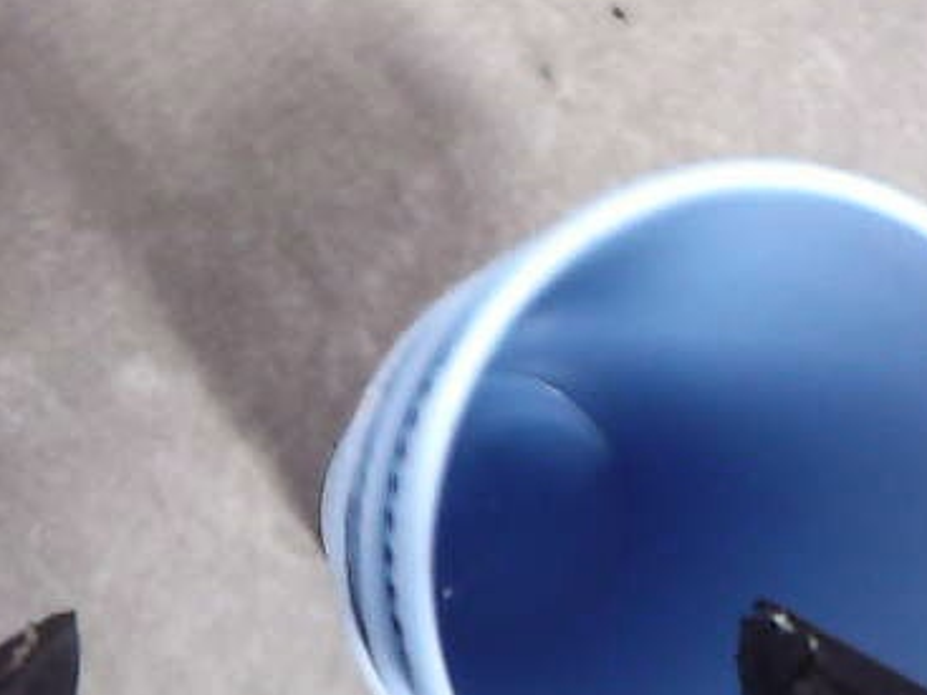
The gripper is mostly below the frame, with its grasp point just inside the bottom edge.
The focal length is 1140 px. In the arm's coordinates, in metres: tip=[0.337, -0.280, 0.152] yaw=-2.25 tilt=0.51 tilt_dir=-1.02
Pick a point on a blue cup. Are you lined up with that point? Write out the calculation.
Blue cup: pixel (751, 380)
Where the gripper would land: (422, 689)
Offset right in the image ≈ 0.063 m
Offset up in the image ≈ 0.042 m
Image right, in the arm's axes = (cos(yaw), sin(yaw)) = (cos(-2.25), sin(-2.25)) = (-0.628, -0.778)
Image up, in the arm's axes = (-sin(yaw), cos(yaw)) = (0.778, -0.628)
Move = offset right · image right + offset up · image up = 0.063 · (-0.628, -0.778) + 0.042 · (0.778, -0.628) = (-0.007, -0.075) m
Goal = tip + move = (0.337, -0.280) + (-0.007, -0.075) = (0.330, -0.355) m
Distance to move = √((-0.007)² + (-0.075)²) = 0.075 m
Lined up (within 0.02 m)? 0.075 ≥ 0.02, so no
